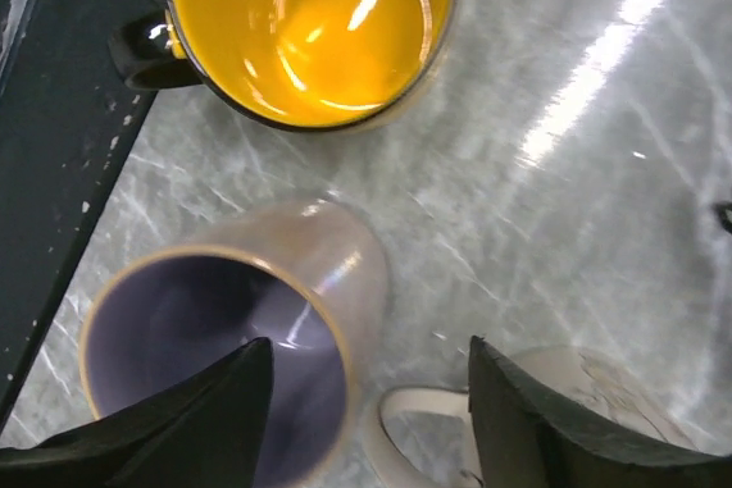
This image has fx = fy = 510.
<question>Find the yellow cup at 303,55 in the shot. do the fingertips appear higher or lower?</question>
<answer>The fingertips are lower in the shot.</answer>
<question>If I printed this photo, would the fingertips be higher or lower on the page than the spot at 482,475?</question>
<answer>In the photo, the fingertips appear higher than the spot at 482,475.</answer>
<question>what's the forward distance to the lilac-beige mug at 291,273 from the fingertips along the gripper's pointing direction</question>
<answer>That'd be 0.010 m.</answer>
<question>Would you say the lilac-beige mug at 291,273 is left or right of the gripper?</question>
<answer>Left, as far as I can tell.</answer>
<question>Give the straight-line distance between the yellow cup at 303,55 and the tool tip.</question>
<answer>The gap is 0.142 m.</answer>
